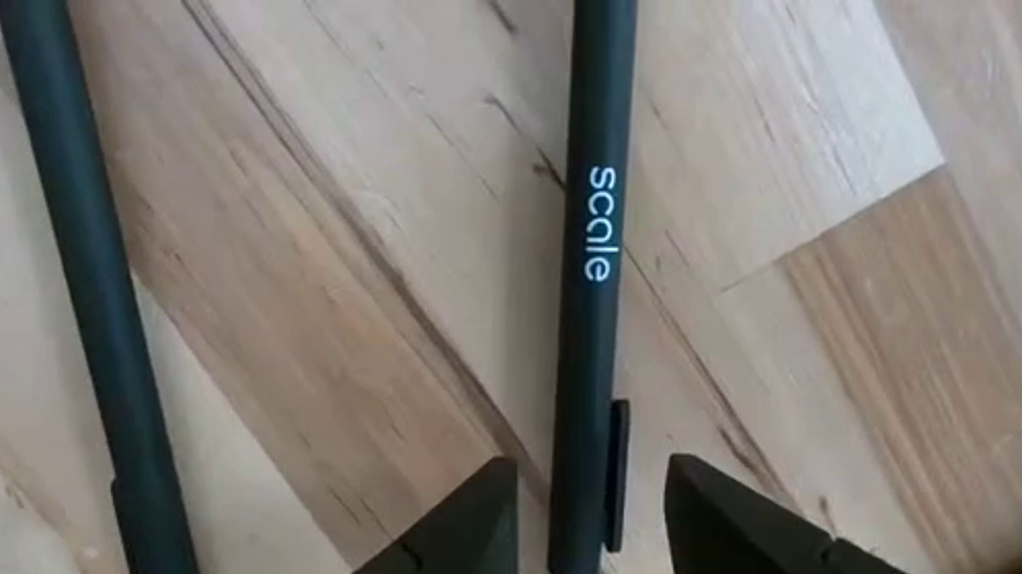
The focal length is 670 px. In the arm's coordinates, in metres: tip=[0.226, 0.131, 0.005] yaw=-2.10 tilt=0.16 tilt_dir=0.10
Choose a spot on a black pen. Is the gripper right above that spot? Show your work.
Black pen: pixel (590, 308)
Where the gripper would land: (602, 460)
Gap right in the picture ≈ -0.002 m
Gap up in the picture ≈ 0.028 m
Picture right, in the arm's axes = (cos(yaw), sin(yaw)) = (cos(-2.10), sin(-2.10)) = (-0.505, -0.863)
Picture up, in the arm's axes = (-sin(yaw), cos(yaw)) = (0.863, -0.505)
Move = gap right · picture right + gap up · picture up = -0.002 · (-0.505, -0.863) + 0.028 · (0.863, -0.505) = (0.025, -0.012) m
Goal = tip + move = (0.226, 0.131) + (0.025, -0.012) = (0.251, 0.119) m
Distance to move = √(0.025² + (-0.012)²) = 0.028 m
Lined up (within 0.02 m)? 0.028 ≥ 0.02, so no
